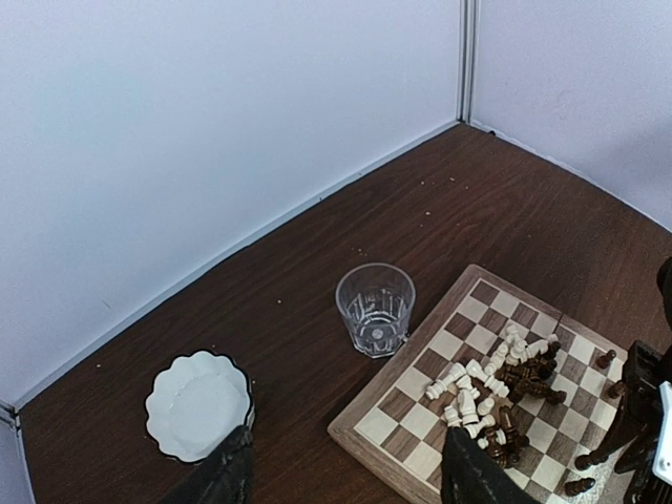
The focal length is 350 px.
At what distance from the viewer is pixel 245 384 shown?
14.37 inches

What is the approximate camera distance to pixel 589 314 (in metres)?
0.409

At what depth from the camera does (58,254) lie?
381 millimetres

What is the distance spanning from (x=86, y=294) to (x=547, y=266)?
2.297 ft

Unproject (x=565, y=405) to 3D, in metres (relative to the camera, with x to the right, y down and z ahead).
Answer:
(0.240, 0.156, 0.314)

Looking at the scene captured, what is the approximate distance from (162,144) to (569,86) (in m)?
0.751

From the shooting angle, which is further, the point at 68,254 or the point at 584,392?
the point at 68,254

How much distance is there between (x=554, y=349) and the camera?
0.339m

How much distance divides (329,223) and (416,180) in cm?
19.1

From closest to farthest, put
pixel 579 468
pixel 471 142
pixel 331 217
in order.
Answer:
pixel 579 468, pixel 331 217, pixel 471 142

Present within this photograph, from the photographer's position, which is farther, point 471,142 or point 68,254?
point 471,142

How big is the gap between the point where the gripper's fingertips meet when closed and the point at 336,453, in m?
0.292

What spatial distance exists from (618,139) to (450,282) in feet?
1.603

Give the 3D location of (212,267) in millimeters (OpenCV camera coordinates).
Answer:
(-217, 8, 550)

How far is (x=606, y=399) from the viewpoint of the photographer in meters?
0.307

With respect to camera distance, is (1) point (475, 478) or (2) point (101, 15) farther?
(2) point (101, 15)

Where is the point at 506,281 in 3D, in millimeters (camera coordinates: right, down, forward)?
(213, 26, 437)

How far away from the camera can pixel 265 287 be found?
1.673ft

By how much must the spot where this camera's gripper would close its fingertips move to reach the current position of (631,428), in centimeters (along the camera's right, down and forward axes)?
(21.5, 7.3, 9.3)

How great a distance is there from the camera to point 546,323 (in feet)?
1.261

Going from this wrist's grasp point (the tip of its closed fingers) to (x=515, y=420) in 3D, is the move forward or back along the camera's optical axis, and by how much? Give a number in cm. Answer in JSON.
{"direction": "forward", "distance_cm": 20.9}

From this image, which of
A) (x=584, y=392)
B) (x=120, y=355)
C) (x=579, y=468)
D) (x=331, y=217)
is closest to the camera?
(x=579, y=468)

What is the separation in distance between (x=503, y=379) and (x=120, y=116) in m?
0.550

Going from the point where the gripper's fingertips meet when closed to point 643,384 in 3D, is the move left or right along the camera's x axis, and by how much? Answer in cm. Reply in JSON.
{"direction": "right", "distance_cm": 20.9}

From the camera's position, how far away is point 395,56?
1.958 feet

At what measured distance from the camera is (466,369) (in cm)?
35.0

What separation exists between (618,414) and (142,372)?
567mm
